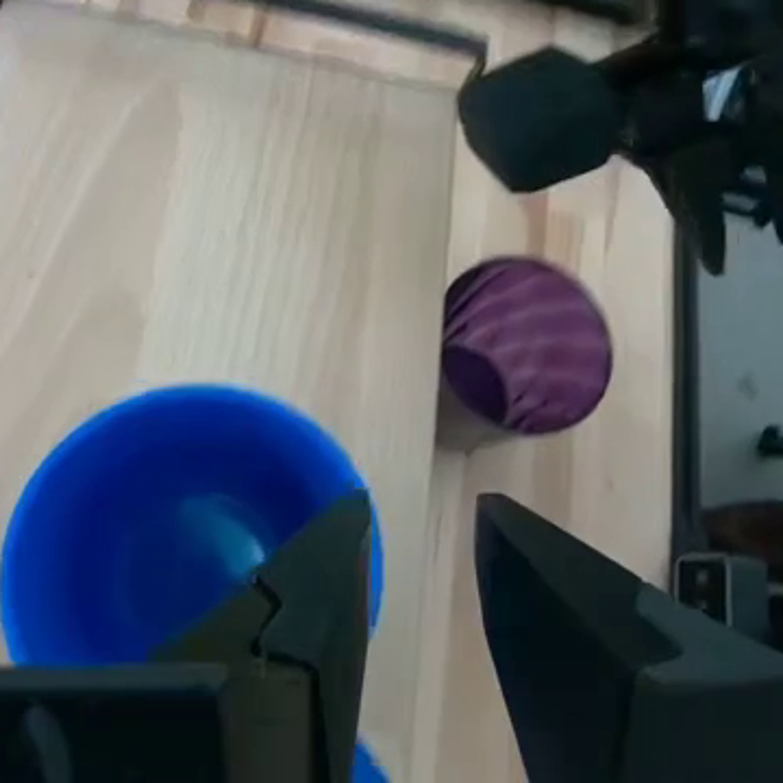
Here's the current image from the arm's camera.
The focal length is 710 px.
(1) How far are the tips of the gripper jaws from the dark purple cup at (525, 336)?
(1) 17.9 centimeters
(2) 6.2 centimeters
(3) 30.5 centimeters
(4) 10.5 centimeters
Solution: (3)
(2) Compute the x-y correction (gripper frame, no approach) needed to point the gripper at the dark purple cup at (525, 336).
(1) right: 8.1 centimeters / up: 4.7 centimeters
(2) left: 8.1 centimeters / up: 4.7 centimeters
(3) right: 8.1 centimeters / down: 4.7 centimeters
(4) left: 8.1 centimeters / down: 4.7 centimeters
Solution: (3)
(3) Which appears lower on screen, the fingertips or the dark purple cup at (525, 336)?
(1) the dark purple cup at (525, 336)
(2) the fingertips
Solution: (2)
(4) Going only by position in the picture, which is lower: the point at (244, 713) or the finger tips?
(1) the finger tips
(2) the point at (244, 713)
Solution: (2)
